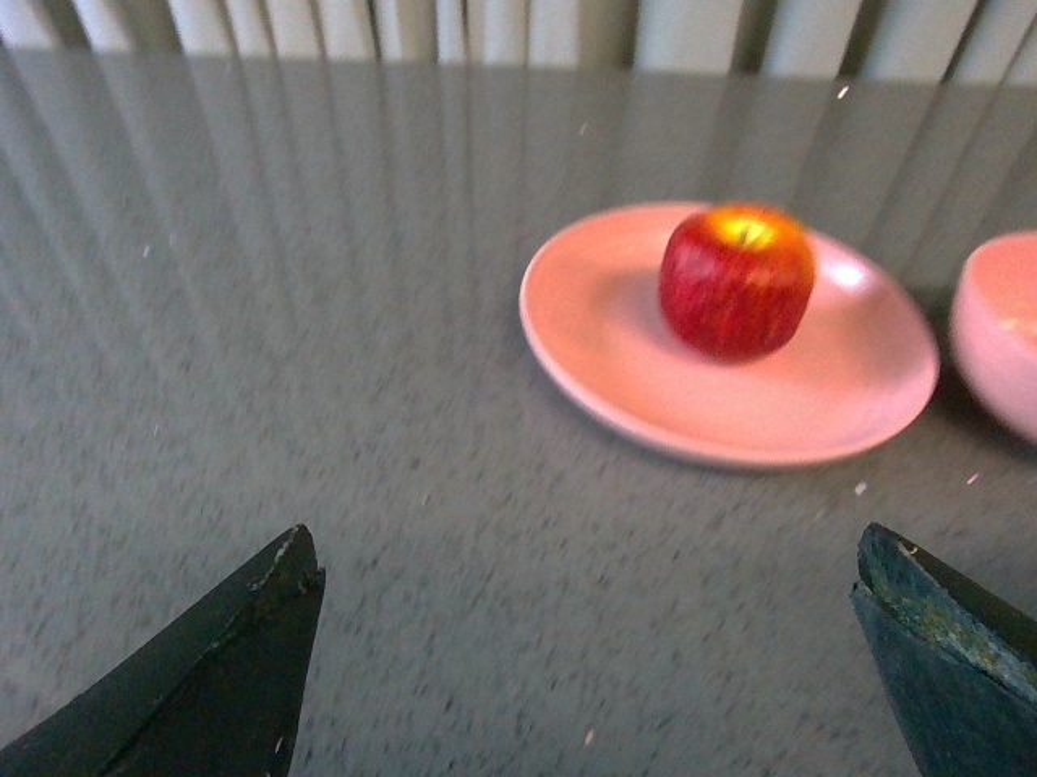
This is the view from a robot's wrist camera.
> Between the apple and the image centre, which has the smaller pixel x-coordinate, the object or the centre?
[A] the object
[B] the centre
[B] the centre
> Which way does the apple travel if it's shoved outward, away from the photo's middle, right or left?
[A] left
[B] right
[B] right
